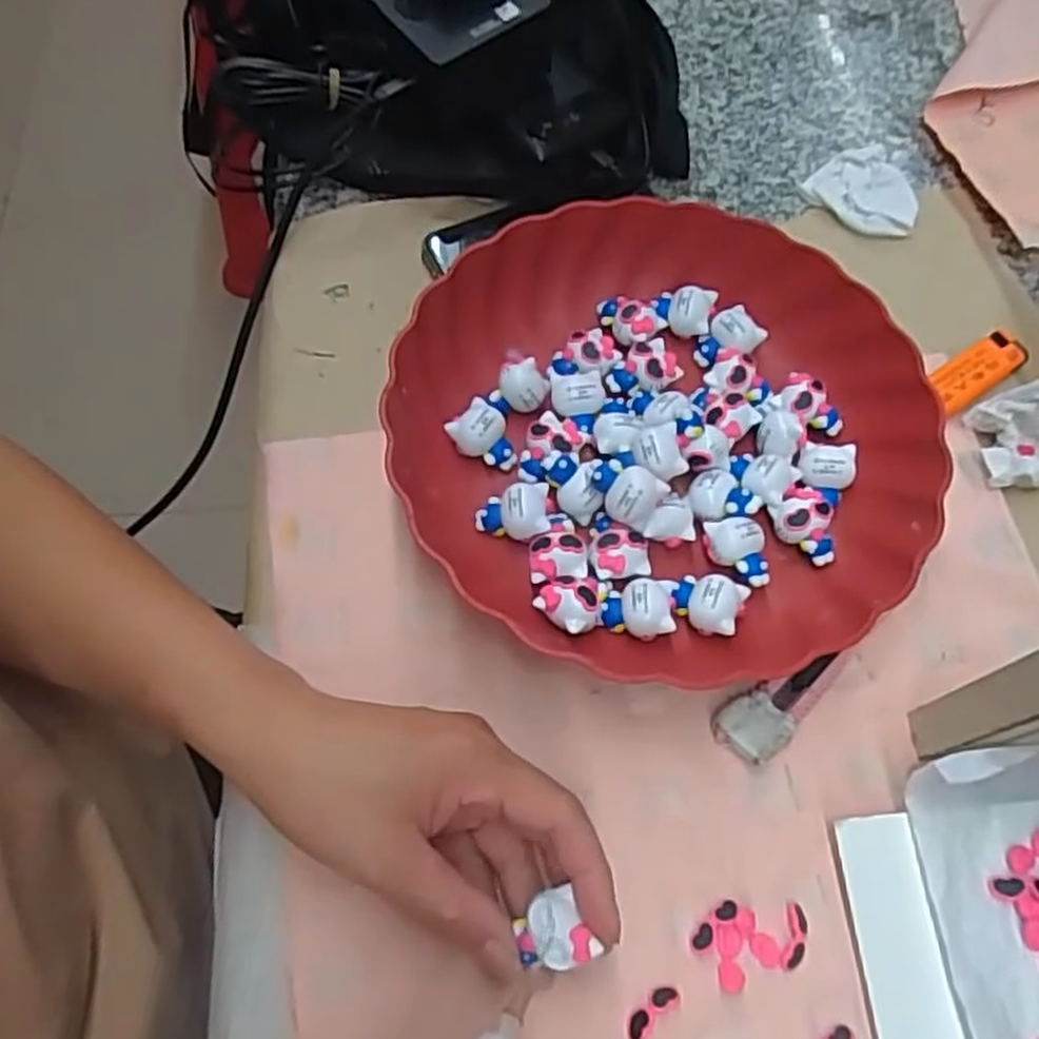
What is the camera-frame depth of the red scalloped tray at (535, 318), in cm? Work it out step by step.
Edges: (386, 440), (947, 444)
Actual size parallel to the image plane ≈ 26.3 cm
Apparent size = √((947 − 386)² + (444 − 440)²) = 561 px
Focal length ≈ 840 px
Depth = focal length × actual size ÷ apparent size = 840 × 26.3 ÷ 561 = 39.4 cm
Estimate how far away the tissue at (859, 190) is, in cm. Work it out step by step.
Edges: (835, 155), (902, 238)
Actual size parallel to the image plane ≈ 6.3 cm
Apparent size = √((902 − 835)² + (238 − 155)²) = 107 px
Depth = focal length × actual size ÷ apparent size = 840 × 6.3 ÷ 107 = 49.5 cm
